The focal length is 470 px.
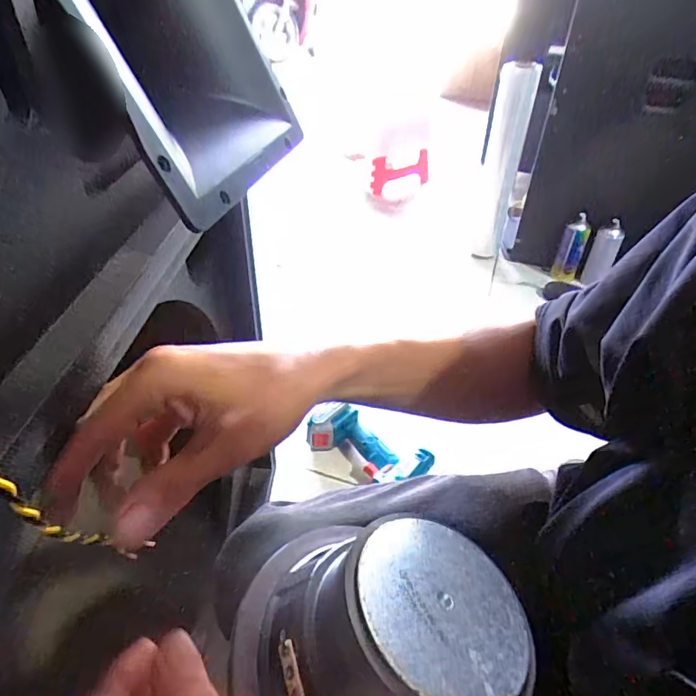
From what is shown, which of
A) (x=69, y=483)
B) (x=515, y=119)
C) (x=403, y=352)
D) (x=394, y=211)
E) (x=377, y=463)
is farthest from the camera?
(x=394, y=211)

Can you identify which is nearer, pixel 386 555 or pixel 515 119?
pixel 386 555

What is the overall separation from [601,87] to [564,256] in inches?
15.62

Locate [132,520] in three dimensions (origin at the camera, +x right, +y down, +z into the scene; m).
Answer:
(-0.086, 0.070, 0.190)

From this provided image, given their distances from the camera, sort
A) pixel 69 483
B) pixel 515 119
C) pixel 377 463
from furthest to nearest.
pixel 515 119 → pixel 377 463 → pixel 69 483

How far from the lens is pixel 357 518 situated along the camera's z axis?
33.0 cm

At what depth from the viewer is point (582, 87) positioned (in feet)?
3.64

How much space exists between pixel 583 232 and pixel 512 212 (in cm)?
27.4

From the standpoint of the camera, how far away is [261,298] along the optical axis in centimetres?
200.7

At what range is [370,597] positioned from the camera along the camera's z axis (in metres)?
0.21

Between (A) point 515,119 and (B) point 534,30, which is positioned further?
(A) point 515,119

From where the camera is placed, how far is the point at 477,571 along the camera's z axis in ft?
0.80

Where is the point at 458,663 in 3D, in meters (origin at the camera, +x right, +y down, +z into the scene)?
(0.047, 0.134, 0.202)

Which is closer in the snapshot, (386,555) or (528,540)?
(386,555)

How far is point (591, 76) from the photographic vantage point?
1.10m

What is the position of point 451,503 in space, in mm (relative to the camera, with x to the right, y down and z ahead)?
(76, 115, 350)

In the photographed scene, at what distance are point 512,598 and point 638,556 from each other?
70 millimetres

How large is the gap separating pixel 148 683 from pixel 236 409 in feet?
0.35

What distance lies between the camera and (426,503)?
0.35m

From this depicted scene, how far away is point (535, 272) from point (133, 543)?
4.102ft

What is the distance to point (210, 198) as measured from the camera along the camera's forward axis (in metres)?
0.27

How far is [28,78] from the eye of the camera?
219 mm

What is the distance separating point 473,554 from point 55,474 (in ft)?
0.69
